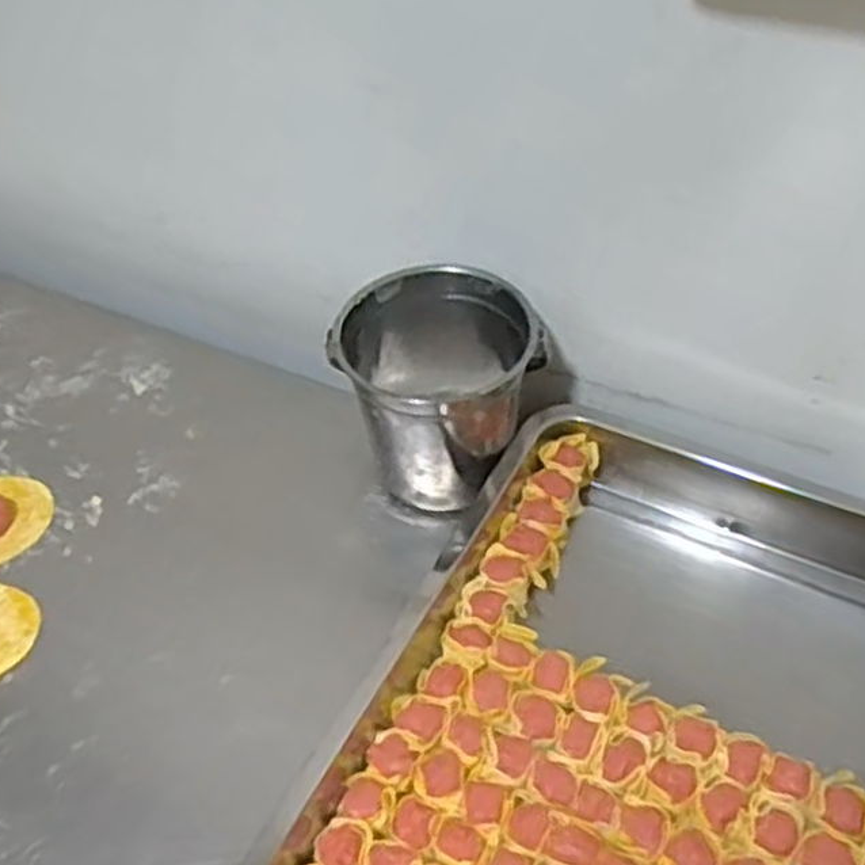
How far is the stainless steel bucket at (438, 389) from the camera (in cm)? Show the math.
Edge pixels: (438, 265), (438, 514)
Physical size ≈ 18.1 cm
Size in pixels = 514 − 265 = 249 px
Focal length ≈ 980 px
Distance from the camera = focal length × physical size ÷ size in pixels = 980 × 18.1 ÷ 249 = 71.2 cm
